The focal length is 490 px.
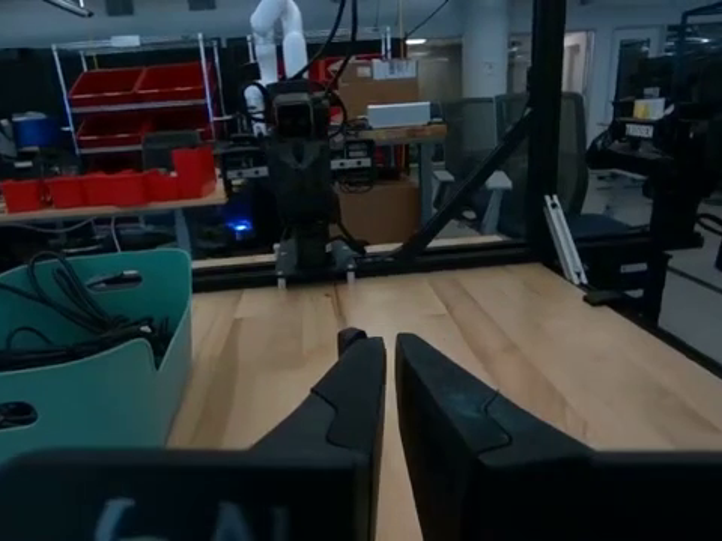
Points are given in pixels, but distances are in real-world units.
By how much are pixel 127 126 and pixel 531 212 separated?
3.290 metres

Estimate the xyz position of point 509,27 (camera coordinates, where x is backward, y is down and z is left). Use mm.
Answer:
(-3902, -1938, -1182)

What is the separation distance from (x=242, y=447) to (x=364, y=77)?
2.269m

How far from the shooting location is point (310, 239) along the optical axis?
74.4cm

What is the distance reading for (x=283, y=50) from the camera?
2.051m

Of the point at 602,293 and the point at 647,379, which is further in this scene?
the point at 602,293

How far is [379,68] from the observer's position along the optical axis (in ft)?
7.784

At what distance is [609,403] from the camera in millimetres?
414

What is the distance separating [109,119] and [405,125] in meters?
2.248

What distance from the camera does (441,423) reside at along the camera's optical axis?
73 mm

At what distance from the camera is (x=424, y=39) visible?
12.779ft

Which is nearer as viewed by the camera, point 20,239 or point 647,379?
point 647,379

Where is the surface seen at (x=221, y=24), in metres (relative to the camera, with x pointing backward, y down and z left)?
(-3.722, -1.889, 1.070)

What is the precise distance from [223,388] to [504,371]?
270 mm

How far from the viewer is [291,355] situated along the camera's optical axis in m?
0.521

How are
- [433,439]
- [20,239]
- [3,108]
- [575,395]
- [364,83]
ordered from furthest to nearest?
[3,108]
[20,239]
[364,83]
[575,395]
[433,439]

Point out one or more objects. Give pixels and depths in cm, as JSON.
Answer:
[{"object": "bin", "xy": [33, 392], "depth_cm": 28.2}]

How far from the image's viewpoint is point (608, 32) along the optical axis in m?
4.069
